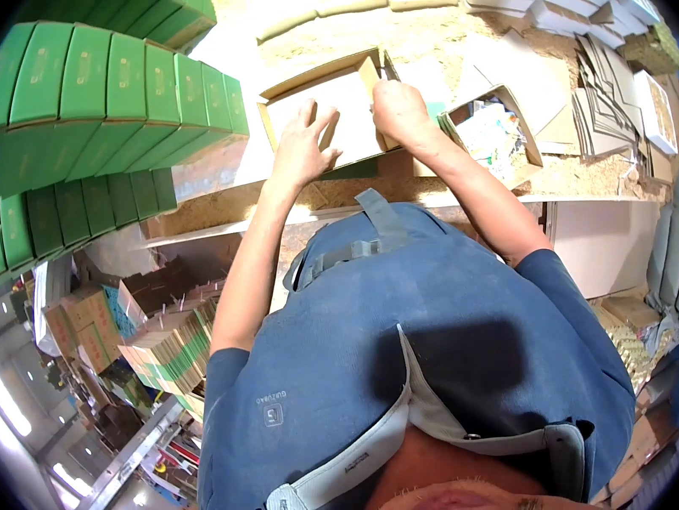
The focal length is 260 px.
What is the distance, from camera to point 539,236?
11.23 inches

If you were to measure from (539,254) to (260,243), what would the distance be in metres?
0.388

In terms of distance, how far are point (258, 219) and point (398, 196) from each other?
47.2 cm

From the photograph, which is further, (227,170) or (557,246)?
(557,246)

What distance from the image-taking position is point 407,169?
2.230 feet

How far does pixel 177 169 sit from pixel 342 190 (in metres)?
0.556

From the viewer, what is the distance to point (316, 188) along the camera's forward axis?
788 mm

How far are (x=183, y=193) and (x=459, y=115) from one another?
33.09 inches

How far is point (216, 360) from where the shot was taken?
0.291 metres

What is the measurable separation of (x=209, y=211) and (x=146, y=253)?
145.0 cm

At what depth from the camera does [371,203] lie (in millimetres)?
350

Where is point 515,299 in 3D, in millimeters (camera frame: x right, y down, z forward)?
(137, 35, 168)

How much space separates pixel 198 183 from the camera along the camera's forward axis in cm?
70.9

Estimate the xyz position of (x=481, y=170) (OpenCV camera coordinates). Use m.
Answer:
(0.196, -0.117, 0.307)

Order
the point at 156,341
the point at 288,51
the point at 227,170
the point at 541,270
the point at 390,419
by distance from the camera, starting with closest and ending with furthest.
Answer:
1. the point at 390,419
2. the point at 541,270
3. the point at 288,51
4. the point at 227,170
5. the point at 156,341

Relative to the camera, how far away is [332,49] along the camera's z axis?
0.513m

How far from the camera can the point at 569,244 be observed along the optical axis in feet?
3.209

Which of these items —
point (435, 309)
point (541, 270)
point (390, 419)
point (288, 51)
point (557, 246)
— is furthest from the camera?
point (557, 246)

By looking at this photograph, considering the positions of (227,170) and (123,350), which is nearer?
(227,170)

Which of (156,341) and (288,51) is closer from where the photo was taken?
(288,51)

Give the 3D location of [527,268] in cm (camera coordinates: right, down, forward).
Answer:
(23.9, 1.8, 27.0)

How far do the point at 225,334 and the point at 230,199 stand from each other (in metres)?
0.670

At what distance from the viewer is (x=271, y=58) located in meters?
0.547
